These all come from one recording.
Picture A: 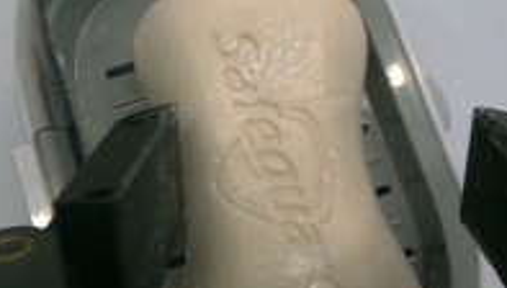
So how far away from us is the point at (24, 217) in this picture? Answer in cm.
15.7 cm

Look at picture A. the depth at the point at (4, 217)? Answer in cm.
15.6 cm

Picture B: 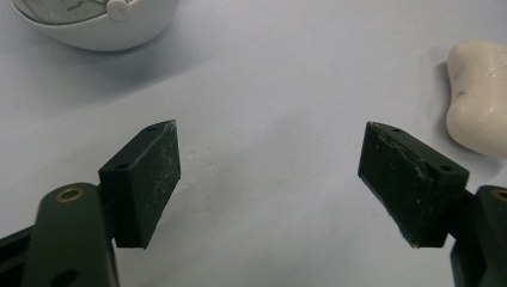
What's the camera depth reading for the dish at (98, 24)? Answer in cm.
11.8 cm

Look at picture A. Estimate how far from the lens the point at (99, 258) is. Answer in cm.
7.0 cm

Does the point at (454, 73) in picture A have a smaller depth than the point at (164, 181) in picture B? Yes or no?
No

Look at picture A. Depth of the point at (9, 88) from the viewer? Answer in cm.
16.4 cm

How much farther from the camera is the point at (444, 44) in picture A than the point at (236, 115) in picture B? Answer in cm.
2.4 cm

